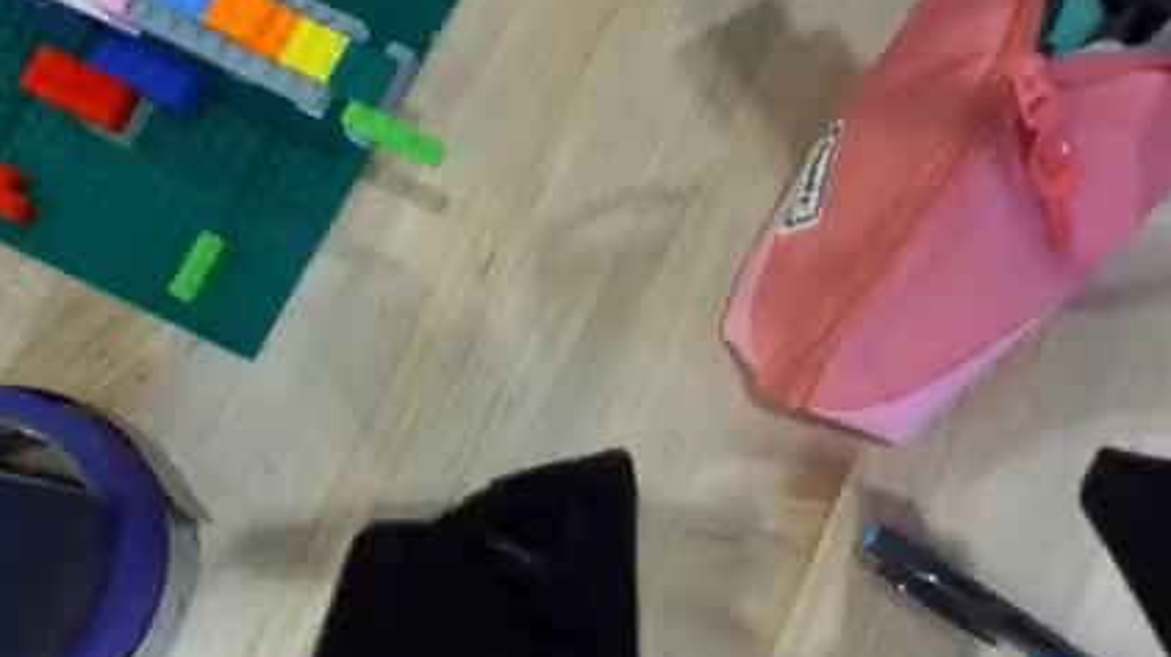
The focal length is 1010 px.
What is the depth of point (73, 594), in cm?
25.1
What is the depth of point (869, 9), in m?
0.386
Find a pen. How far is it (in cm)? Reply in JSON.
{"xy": [953, 594], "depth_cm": 33.8}
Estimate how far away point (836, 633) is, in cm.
34.2
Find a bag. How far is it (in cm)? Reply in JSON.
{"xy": [994, 164], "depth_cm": 28.4}
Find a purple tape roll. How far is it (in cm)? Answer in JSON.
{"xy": [115, 469], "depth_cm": 28.7}
